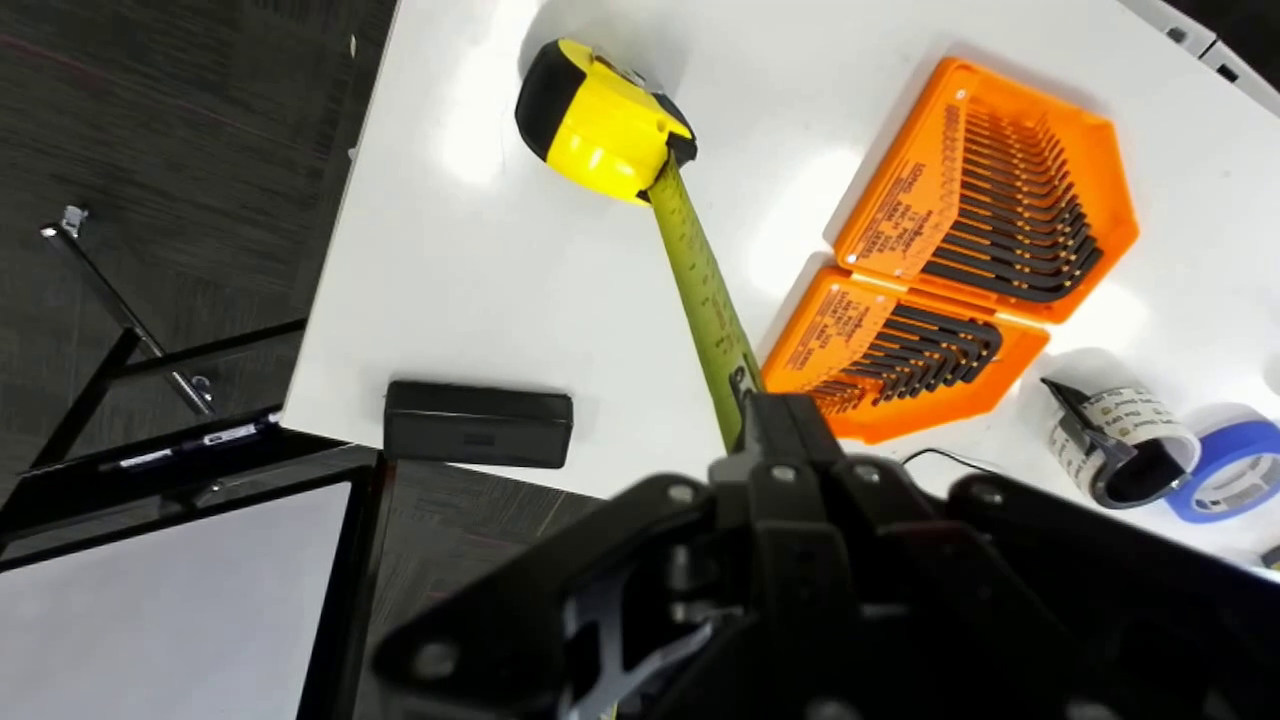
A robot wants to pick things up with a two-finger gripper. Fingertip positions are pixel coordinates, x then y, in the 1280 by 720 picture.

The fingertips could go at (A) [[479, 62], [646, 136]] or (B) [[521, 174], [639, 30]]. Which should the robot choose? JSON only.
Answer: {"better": "B", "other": "finger_hits_object"}

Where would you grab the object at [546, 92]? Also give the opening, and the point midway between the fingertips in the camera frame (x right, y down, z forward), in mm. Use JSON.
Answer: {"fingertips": [[552, 188], [643, 38]], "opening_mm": 84, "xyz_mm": [-24, -117, 351]}

